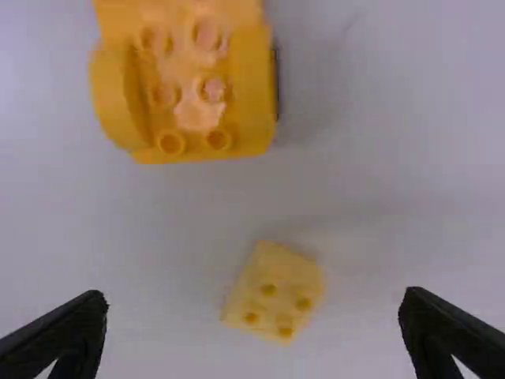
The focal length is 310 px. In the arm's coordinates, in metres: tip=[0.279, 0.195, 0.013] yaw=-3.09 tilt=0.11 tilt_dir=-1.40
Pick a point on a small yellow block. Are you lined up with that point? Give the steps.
Small yellow block: pixel (274, 294)
Spot straight below the gripper: (257, 234)
Offset right in the image ≈ 0.007 m
Offset up in the image ≈ -0.020 m
Image right, in the arm's axes = (cos(yaw), sin(yaw)) = (cos(-3.09), sin(-3.09)) = (-0.999, -0.052)
Image up, in the arm's axes = (-sin(yaw), cos(yaw)) = (0.052, -0.999)
Move = offset right × image right + offset up × image up = 0.007 × (-0.999, -0.052) + (-0.020) × (0.052, -0.999) = (-0.008, 0.020) m
New position = tip + move = (0.279, 0.195) + (-0.008, 0.020) = (0.271, 0.215) m
Length of the move = √((-0.008)² + 0.020²) = 0.022 m
Lined up (within 0.02 m)? 0.022 ≥ 0.02, so no
